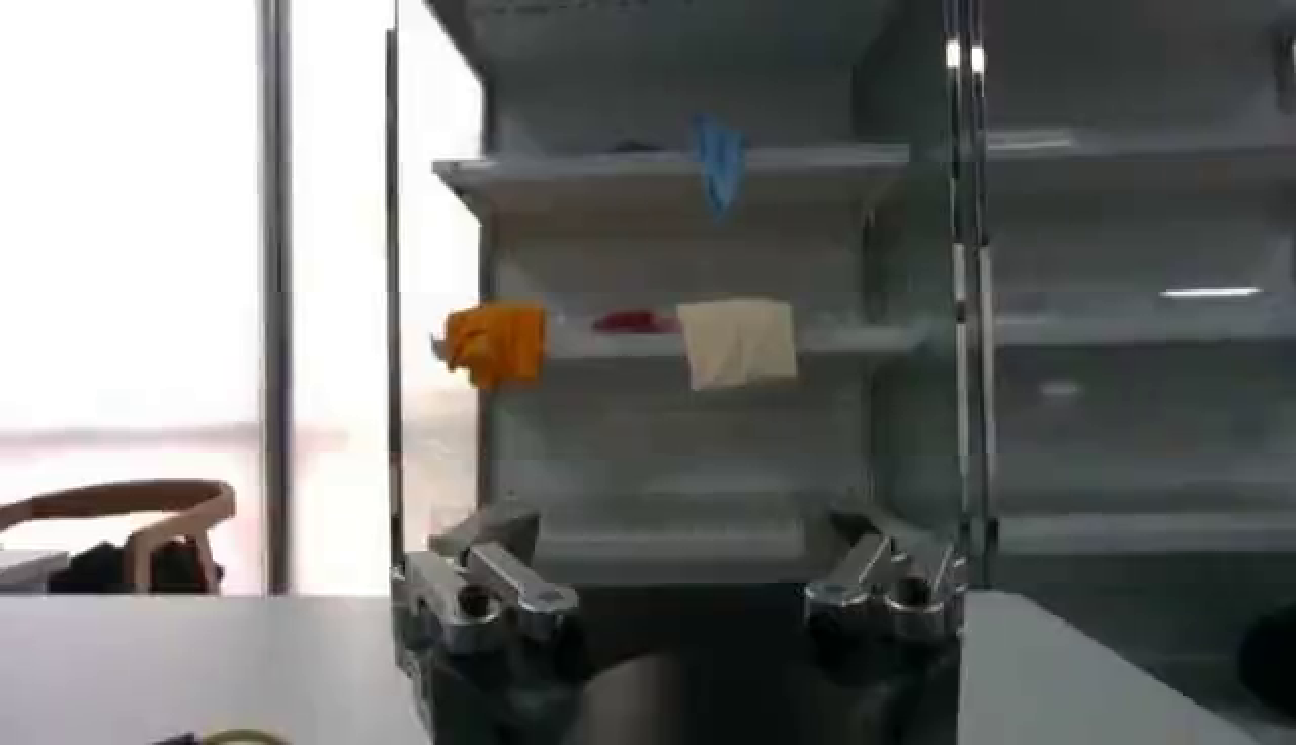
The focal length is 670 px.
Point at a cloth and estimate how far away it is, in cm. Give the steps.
Location: (740, 343)
Edges: (687, 348), (793, 335)
Size in the image = sqrt((793 - 687)^2 + (348 - 335)^2) = 107 px
True size: about 18.9 cm
Distance from the camera = focal length * true size / size in the image = 670 * 18.9 / 107 = 118.3 cm
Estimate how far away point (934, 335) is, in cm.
114.9
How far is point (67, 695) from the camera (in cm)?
47.5
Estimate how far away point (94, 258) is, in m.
1.96
